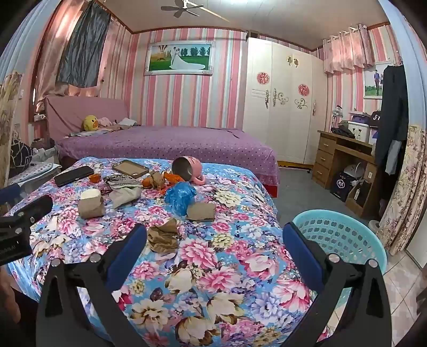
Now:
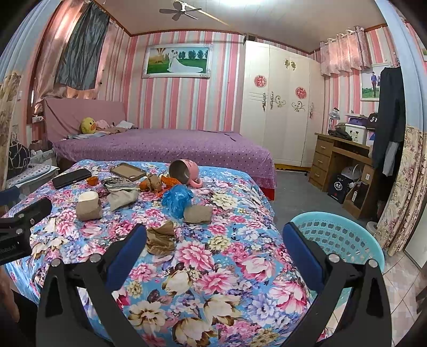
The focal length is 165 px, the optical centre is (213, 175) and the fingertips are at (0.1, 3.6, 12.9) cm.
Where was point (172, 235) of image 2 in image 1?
[175, 232]
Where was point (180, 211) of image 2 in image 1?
[183, 208]
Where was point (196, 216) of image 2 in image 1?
[199, 213]
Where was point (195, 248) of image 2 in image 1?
[198, 245]
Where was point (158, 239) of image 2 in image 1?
[161, 237]
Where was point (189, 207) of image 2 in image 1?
[192, 205]
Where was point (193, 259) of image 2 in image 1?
[197, 256]
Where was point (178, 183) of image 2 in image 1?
[182, 180]
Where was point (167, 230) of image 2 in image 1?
[170, 227]
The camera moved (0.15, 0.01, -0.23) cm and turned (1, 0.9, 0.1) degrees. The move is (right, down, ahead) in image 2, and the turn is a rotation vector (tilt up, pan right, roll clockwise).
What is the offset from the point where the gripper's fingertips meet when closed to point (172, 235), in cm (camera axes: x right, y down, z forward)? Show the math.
Same point in image 1: (175, 232)
Lens distortion: small
Without the rotation = (175, 232) rotated by (-1, -0.9, -0.1) degrees = (172, 236)
Shift in y = 236 - 235 = 1 px, too small to triangulate
Depth ≈ 24.2 cm
Right of the camera ≈ -6.6 cm
Down from the camera ≈ 9.4 cm
From the fingertips = (right, down, depth) - fingertips = (-6.6, 9.4, 24.2) - (0.1, 3.6, 12.9) = (-6.7, 5.8, 11.3) cm
Between the fingers? no
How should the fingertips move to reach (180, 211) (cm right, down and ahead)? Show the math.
Same point in image 1: (183, 208)
Lens distortion: small
Without the rotation = (183, 208) rotated by (-1, -0.9, -0.1) degrees = (180, 211)
Shift in x = 180 - 180 = 0 px, too small to triangulate
Depth ≈ 30.8 cm
Right of the camera ≈ -6.5 cm
Down from the camera ≈ 6.9 cm
From the fingertips = (right, down, depth) - fingertips = (-6.5, 6.9, 30.8) - (0.1, 3.6, 12.9) = (-6.6, 3.3, 17.9) cm
Between the fingers? no
